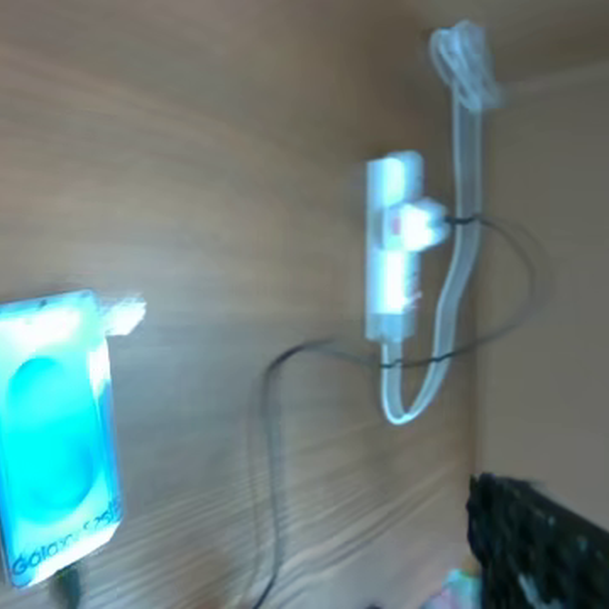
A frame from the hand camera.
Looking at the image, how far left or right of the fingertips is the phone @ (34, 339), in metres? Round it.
Left 0.10 metres.
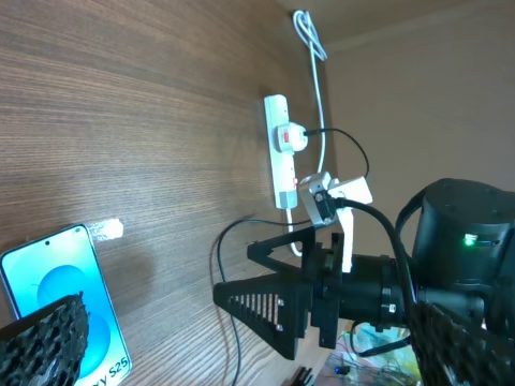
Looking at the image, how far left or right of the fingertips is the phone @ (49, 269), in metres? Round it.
Left 0.16 metres.
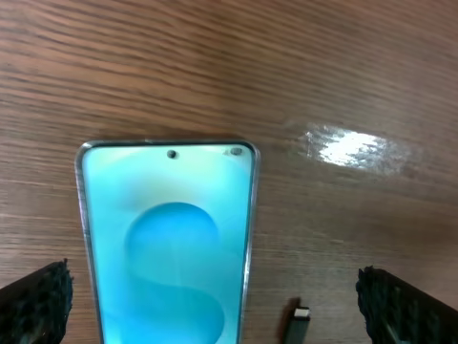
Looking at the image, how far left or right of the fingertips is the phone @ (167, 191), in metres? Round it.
Left 0.02 metres.
